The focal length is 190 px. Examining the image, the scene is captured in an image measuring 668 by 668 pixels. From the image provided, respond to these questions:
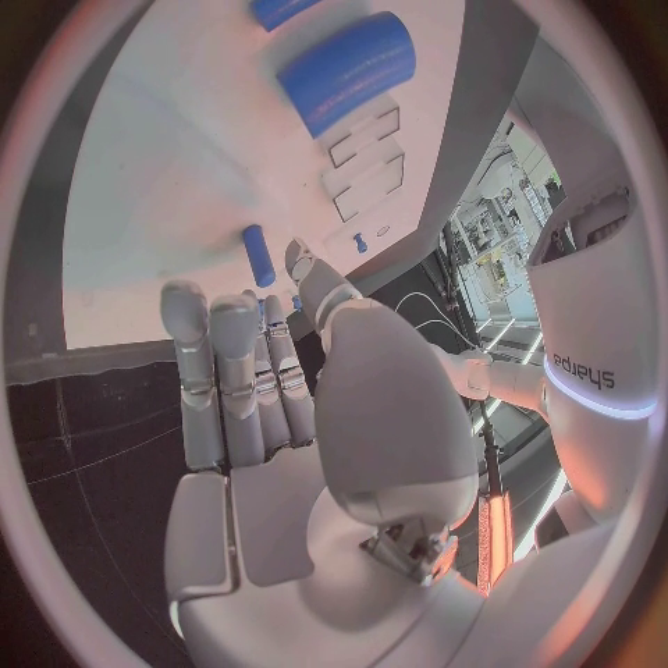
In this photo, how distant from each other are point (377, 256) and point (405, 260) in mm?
212

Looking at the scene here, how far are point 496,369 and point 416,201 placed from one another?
0.451 metres

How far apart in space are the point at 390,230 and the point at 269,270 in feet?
0.751

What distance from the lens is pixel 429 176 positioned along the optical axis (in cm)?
18.7

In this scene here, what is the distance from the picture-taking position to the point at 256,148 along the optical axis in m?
0.086

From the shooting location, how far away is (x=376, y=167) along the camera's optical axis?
0.125 m

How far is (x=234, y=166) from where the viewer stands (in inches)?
3.45

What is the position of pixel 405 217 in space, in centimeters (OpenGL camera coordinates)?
(12.6, 15.0, -26.6)

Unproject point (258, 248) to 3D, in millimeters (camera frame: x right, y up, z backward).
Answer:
(-52, 52, -130)

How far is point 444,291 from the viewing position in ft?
2.259

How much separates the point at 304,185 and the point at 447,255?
723 mm

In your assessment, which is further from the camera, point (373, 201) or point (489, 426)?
point (489, 426)

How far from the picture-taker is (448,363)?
0.431 m

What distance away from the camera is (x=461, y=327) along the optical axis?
0.659 meters

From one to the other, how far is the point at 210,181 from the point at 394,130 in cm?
12.8

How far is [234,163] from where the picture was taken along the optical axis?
0.086 m

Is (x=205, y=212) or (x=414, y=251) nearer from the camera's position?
(x=205, y=212)

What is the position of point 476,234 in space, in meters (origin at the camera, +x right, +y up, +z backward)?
(2.539, 1.358, -2.432)

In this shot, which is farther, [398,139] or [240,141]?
[398,139]

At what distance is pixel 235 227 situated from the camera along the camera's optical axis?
0.127 m

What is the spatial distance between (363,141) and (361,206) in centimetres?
5.8

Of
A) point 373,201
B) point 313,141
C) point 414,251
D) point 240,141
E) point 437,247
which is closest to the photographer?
point 240,141

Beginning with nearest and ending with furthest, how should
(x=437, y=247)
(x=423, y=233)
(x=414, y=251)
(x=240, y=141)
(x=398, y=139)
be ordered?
(x=240, y=141) < (x=398, y=139) < (x=423, y=233) < (x=414, y=251) < (x=437, y=247)
